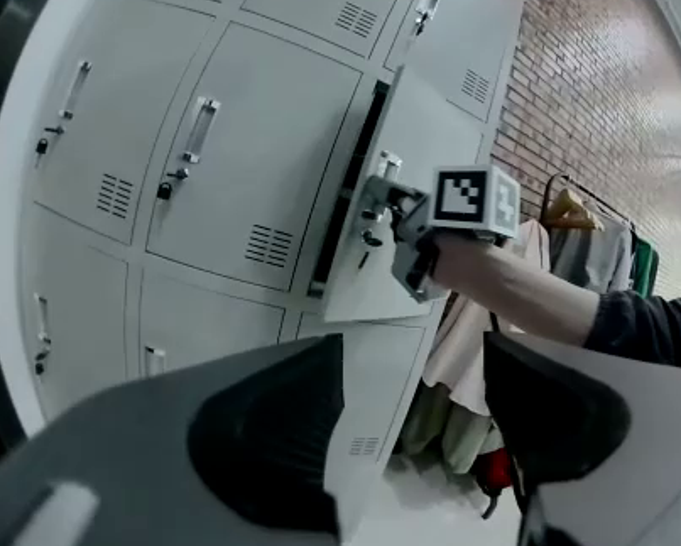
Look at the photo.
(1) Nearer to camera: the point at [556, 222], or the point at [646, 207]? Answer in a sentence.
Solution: That would be the point at [556, 222].
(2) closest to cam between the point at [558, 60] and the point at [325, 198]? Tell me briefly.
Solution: The point at [325, 198], by the look of it.
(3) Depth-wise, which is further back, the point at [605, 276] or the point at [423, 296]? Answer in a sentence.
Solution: The more distant is the point at [605, 276].
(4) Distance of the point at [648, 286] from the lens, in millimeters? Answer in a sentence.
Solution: I'd say 738 millimetres.
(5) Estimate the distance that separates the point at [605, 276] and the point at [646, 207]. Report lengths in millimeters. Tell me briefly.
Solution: Estimated: 1878 millimetres.
